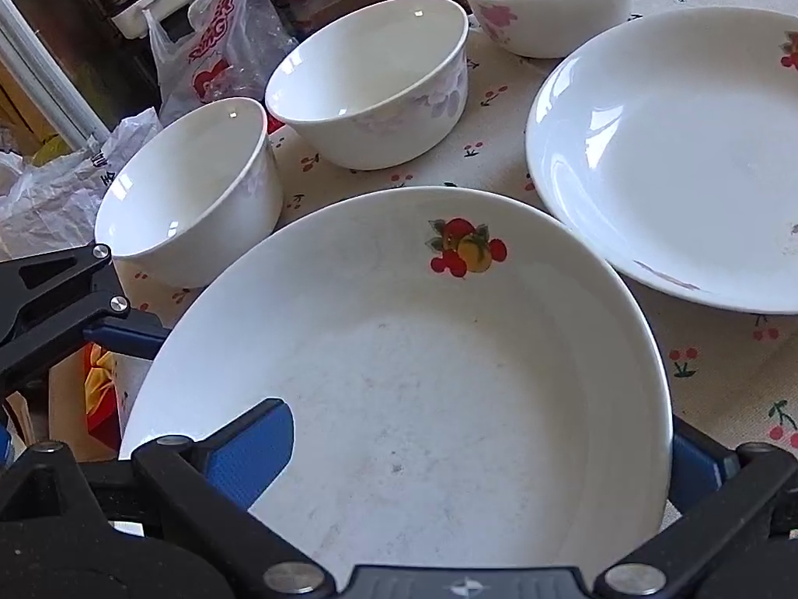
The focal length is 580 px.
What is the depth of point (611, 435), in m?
0.127
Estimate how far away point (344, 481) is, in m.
0.158
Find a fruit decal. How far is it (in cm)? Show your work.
Location: (461, 250)
Edges: (465, 219), (469, 272)
Size in the image = √((469 - 465)² + (272 - 219)²) = 53 px
Real size ≈ 1.6 cm
Depth = focal length × real size / size in the image = 580 × 1.6 / 53 = 17.5 cm
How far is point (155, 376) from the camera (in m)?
0.169
